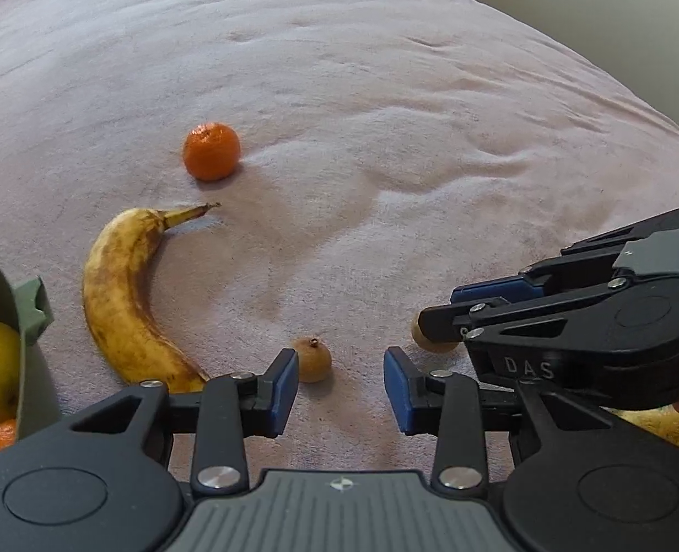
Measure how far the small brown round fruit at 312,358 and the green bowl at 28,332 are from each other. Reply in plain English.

The vector from the small brown round fruit at 312,358 to the green bowl at 28,332 has a length of 14.1cm.

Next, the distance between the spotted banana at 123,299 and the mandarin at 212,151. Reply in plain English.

The Euclidean distance from the spotted banana at 123,299 to the mandarin at 212,151 measures 14.0cm.

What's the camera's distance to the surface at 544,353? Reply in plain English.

Looking through the camera, the surface at 544,353 is about 10.7cm away.

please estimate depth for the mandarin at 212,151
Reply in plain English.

The depth of the mandarin at 212,151 is 29.2cm.

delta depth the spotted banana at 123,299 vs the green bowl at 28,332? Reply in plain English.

Taking the green bowl at 28,332 as the reference, the spotted banana at 123,299 is farther away by 7.0cm.

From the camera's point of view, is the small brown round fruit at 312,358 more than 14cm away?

yes

